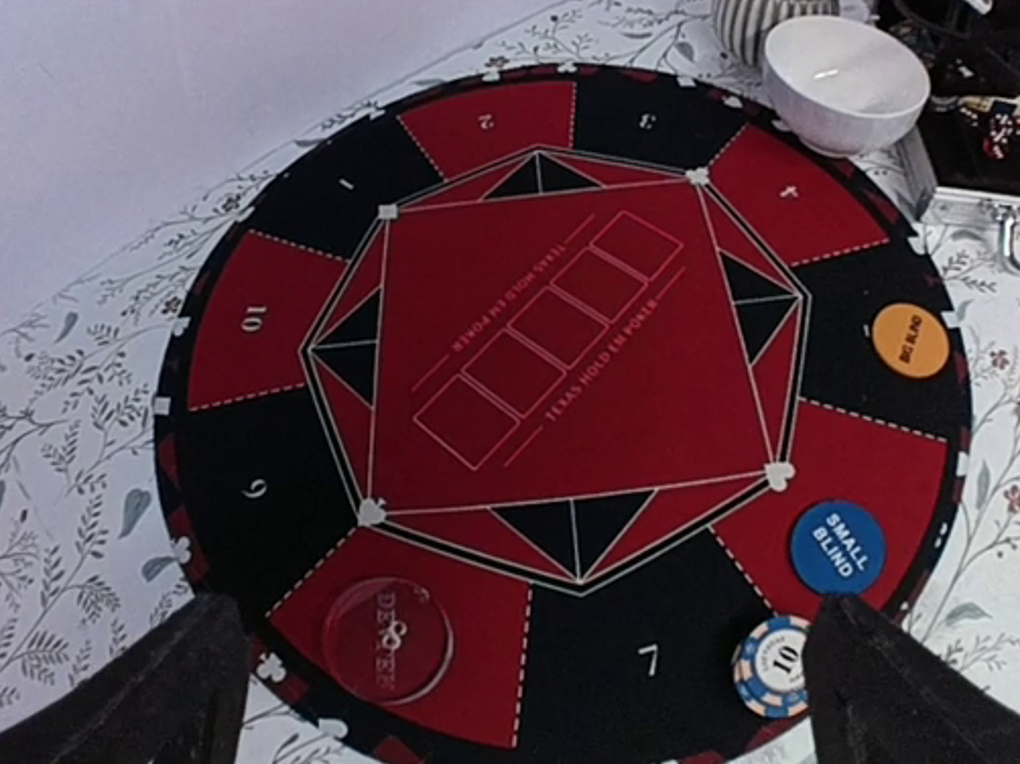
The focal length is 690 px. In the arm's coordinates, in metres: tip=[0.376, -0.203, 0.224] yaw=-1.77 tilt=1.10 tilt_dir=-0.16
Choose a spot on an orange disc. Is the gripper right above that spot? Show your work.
Orange disc: pixel (911, 340)
Spot straight below the gripper: (561, 710)
Gap right in the picture ≈ 0.206 m
Gap up in the picture ≈ 0.177 m
Picture right, in the arm's axes = (cos(yaw), sin(yaw)) = (cos(-1.77), sin(-1.77)) = (-0.198, -0.980)
Picture up, in the arm's axes = (-sin(yaw), cos(yaw)) = (0.980, -0.198)
Move = gap right * picture right + gap up * picture up = 0.206 * (-0.198, -0.980) + 0.177 * (0.980, -0.198) = (0.133, -0.237) m
New position = tip + move = (0.376, -0.203) + (0.133, -0.237) = (0.509, -0.440) m
Length of the move = sqrt(0.133^2 + (-0.237)^2) = 0.272 m
Lined up (within 0.02 m)? 0.272 >= 0.02, so no
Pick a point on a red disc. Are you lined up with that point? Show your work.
Red disc: pixel (389, 637)
Spot straight below the gripper: (561, 710)
Gap right in the picture ≈ -0.078 m
Gap up in the picture ≈ 0.032 m
Picture right, in the arm's axes = (cos(yaw), sin(yaw)) = (cos(-1.77), sin(-1.77)) = (-0.198, -0.980)
Picture up, in the arm's axes = (-sin(yaw), cos(yaw)) = (0.980, -0.198)
Move = gap right * picture right + gap up * picture up = -0.078 * (-0.198, -0.980) + 0.032 * (0.980, -0.198) = (0.047, 0.070) m
New position = tip + move = (0.376, -0.203) + (0.047, 0.070) = (0.423, -0.133) m
Length of the move = sqrt(0.047^2 + 0.070^2) = 0.084 m
Lined up (within 0.02 m)? 0.084 >= 0.02, so no
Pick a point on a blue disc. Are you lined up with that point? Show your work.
Blue disc: pixel (840, 545)
Spot straight below the gripper: (561, 710)
Gap right in the picture ≈ 0.135 m
Gap up in the picture ≈ 0.066 m
Picture right, in the arm's axes = (cos(yaw), sin(yaw)) = (cos(-1.77), sin(-1.77)) = (-0.198, -0.980)
Picture up, in the arm's axes = (-sin(yaw), cos(yaw)) = (0.980, -0.198)
Move = gap right * picture right + gap up * picture up = 0.135 * (-0.198, -0.980) + 0.066 * (0.980, -0.198) = (0.038, -0.145) m
New position = tip + move = (0.376, -0.203) + (0.038, -0.145) = (0.414, -0.348) m
Length of the move = sqrt(0.038^2 + (-0.145)^2) = 0.150 m
Lined up (within 0.02 m)? 0.150 >= 0.02, so no
